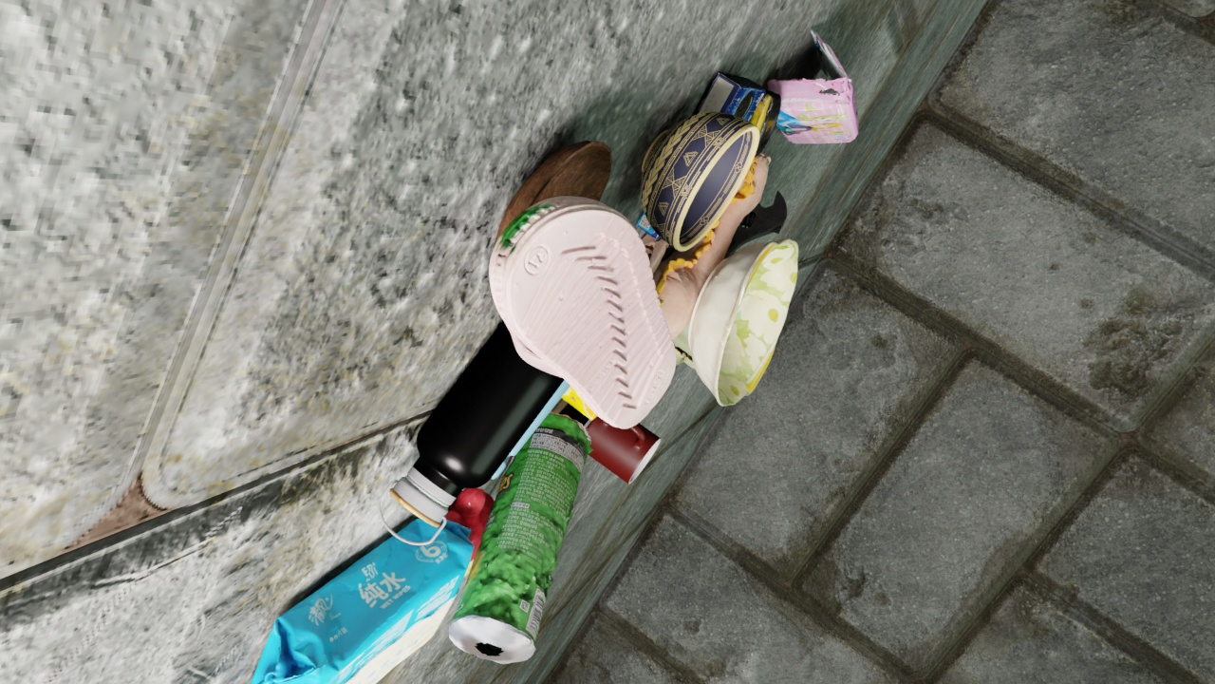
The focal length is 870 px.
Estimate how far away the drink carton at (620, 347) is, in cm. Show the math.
Opposite edges: (619, 282), (619, 428)
Real size parallel to the image plane ≈ 13.6 cm
Apparent size = 428 − 282 = 146 px
Distance from the camera = focal length × real size / apparent size = 870 × 13.6 / 146 = 81.0 cm
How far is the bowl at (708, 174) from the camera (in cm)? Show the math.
Opposite edges: (747, 121), (668, 244)
Real size parallel to the image plane ≈ 11.6 cm
Apparent size = √((747 − 668)² + (244 − 121)²) = 146 px
Distance from the camera = focal length × real size / apparent size = 870 × 11.6 / 146 = 69.1 cm
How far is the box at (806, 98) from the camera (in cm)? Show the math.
Opposite edges: (813, 30), (813, 144)
Real size parallel to the image plane ≈ 12.5 cm
Apparent size = 144 − 30 = 114 px
Distance from the camera = focal length × real size / apparent size = 870 × 12.5 / 114 = 95.4 cm
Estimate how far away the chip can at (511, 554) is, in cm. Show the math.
Opposite edges: (568, 414), (482, 659)
Real size parallel to the image plane ≈ 22.7 cm
Apparent size = √((568 − 482)² + (659 − 414)²) = 260 px
Distance from the camera = focal length × real size / apparent size = 870 × 22.7 / 260 = 76.0 cm
